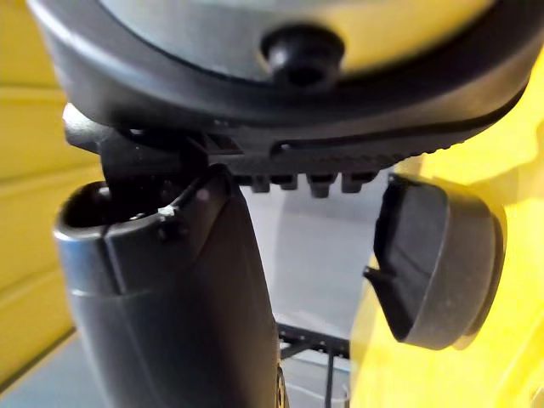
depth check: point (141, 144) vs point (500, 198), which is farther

point (500, 198)

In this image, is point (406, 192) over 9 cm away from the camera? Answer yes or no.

Yes

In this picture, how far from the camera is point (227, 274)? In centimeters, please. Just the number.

7

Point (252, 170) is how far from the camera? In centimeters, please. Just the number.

9

